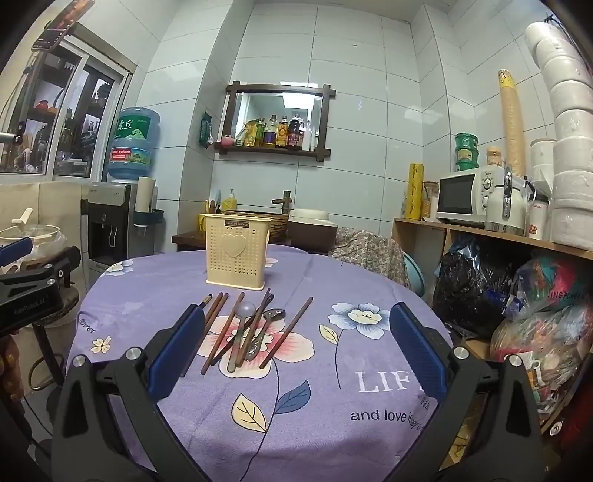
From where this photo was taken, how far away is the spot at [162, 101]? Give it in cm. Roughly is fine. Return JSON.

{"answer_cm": 101}

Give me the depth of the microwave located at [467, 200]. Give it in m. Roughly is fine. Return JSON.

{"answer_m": 0.81}

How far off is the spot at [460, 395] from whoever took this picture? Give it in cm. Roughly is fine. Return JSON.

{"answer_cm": 4}

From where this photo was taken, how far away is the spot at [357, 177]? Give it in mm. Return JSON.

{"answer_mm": 1449}

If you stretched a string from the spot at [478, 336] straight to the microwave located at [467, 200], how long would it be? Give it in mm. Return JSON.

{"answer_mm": 585}

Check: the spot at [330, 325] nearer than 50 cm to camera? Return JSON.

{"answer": true}

